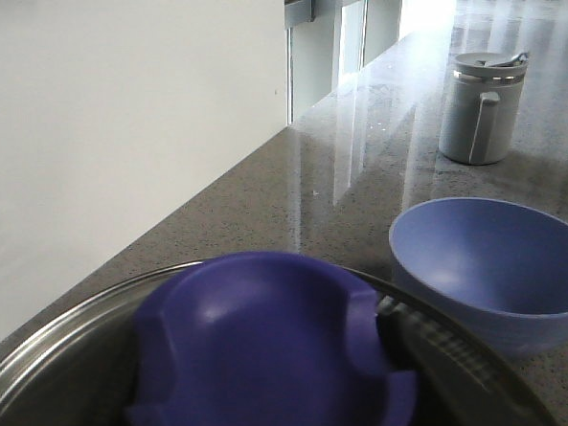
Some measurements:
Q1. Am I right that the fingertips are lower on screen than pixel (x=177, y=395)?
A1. No.

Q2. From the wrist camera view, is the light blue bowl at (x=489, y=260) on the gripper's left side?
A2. No.

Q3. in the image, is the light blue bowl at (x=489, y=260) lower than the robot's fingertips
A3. No.

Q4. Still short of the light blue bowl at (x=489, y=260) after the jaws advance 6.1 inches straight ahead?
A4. Yes.

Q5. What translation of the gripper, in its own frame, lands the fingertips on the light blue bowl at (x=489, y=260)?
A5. 7.9 inches right; 4.6 inches down; 11.0 inches forward.

